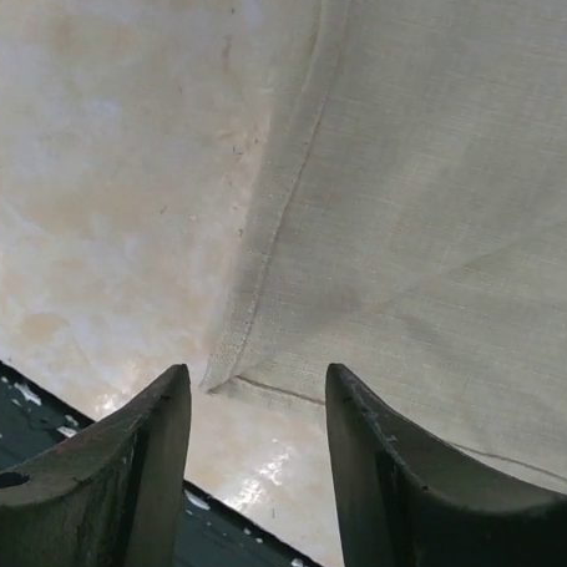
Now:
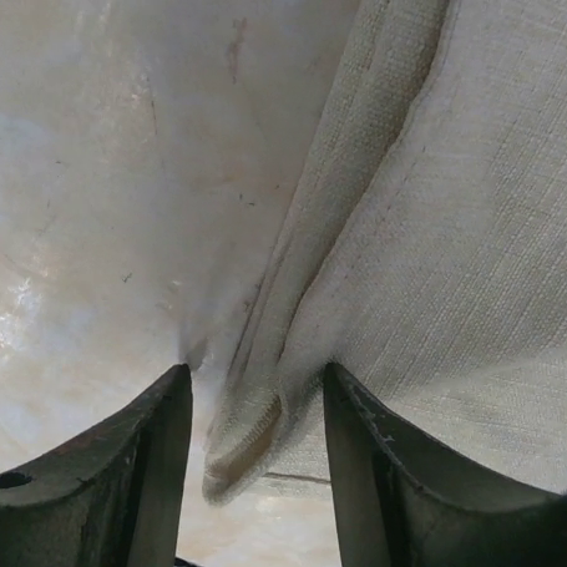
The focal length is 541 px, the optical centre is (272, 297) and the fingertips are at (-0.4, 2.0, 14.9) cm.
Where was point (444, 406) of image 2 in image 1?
[393, 326]
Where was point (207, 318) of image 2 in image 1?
[214, 240]
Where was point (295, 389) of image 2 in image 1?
[276, 308]
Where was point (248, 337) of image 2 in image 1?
[240, 265]
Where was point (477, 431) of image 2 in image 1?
[424, 350]
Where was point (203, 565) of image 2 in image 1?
[214, 493]
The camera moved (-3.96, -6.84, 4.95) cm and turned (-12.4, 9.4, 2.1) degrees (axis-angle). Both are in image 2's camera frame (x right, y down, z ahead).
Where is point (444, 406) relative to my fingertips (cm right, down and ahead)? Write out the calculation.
Same point in image 1: (393, 326)
Lens distortion: small
With the camera's turn undone = (393, 326) rotated by (12.4, -9.4, -2.1) degrees = (302, 206)
Parallax in y = 206 - 406 = -200 px
Pixels from centre = 206 - 297 = -91 px
Depth = (focal length · move down - pixels from centre · move ahead) / parallax = (541 · (-6.84) - (-91) · 4.95) / (-200) = (-3700.44 - (-450.45)) / (-200) = -3249.99 / (-200) = 16.2 cm
Right of the camera = (x - centre x) · depth / focal length = (444 - 272) · 16.2 / 541 = 5.2 cm
Down from the camera = (y - centre y) · depth / focal length = (406 - 297) · 16.2 / 541 = 3.3 cm
From the fingertips = (right, down, depth) - fingertips = (5.2, 3.3, 16.2) - (-0.4, 2.0, 14.9) = (5.6, 1.3, 1.3) cm
Would closing now pinch that exact spot? no
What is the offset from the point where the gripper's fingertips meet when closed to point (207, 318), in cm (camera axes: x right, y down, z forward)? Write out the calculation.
Same point in image 1: (214, 240)
Lens distortion: small
With the camera's turn undone = (214, 240) rotated by (12.4, -9.4, -2.1) degrees = (112, 117)
Parallax in y = 117 - 318 = -201 px
Pixels from centre = 117 - 297 = -180 px
Depth = (focal length · move down - pixels from centre · move ahead) / parallax = (541 · (-6.84) - (-180) · 4.95) / (-201) = (-3700.44 - (-891)) / (-201) = -2809.44 / (-201) = 14.0 cm
Right of the camera = (x - centre x) · depth / focal length = (207 - 272) · 14.0 / 541 = -1.7 cm
Down from the camera = (y - centre y) · depth / focal length = (318 - 297) · 14.0 / 541 = 0.5 cm
From the fingertips = (right, down, depth) - fingertips = (-1.7, 0.5, 14.0) - (-0.4, 2.0, 14.9) = (-1.3, -1.5, -0.9) cm
Would closing now pinch that exact spot? maybe
